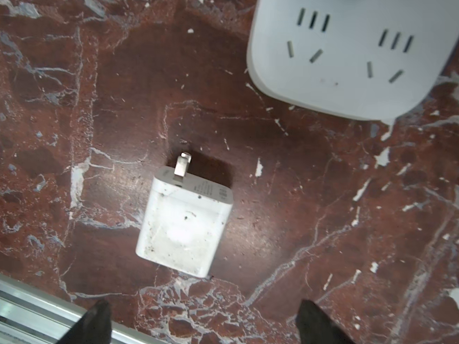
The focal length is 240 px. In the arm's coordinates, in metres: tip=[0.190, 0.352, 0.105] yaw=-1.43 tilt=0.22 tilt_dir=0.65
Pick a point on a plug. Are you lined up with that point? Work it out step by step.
Plug: pixel (183, 226)
Going straight down, the gripper lands at: (209, 230)
Offset right in the picture ≈ -0.018 m
Offset up in the picture ≈ 0.003 m
Picture right, in the arm's axes = (cos(yaw), sin(yaw)) = (cos(-1.43), sin(-1.43)) = (0.140, -0.990)
Picture up, in the arm's axes = (-sin(yaw), cos(yaw)) = (0.990, 0.140)
Move = offset right × picture right + offset up × picture up = -0.018 × (0.140, -0.990) + 0.003 × (0.990, 0.140) = (0.000, 0.018) m
Goal = tip + move = (0.190, 0.352) + (0.000, 0.018) = (0.190, 0.370) m
Length of the move = √(0.000² + 0.018²) = 0.018 m
Lined up (within 0.02 m)? 0.018 < 0.02, so yes
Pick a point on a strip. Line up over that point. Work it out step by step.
Strip: pixel (346, 73)
Going straight down, the gripper lands at: (209, 230)
Offset right in the picture ≈ 0.071 m
Offset up in the picture ≈ 0.089 m
Picture right, in the arm's axes = (cos(yaw), sin(yaw)) = (cos(-1.43), sin(-1.43)) = (0.140, -0.990)
Picture up, in the arm's axes = (-sin(yaw), cos(yaw)) = (0.990, 0.140)
Move = offset right × picture right + offset up × picture up = 0.071 × (0.140, -0.990) + 0.089 × (0.990, 0.140) = (0.098, -0.058) m
Goal = tip + move = (0.190, 0.352) + (0.098, -0.058) = (0.288, 0.294) m
Length of the move = √(0.098² + (-0.058)²) = 0.114 m
Lined up before moving (within 0.02 m)? 0.114 ≥ 0.02, so no
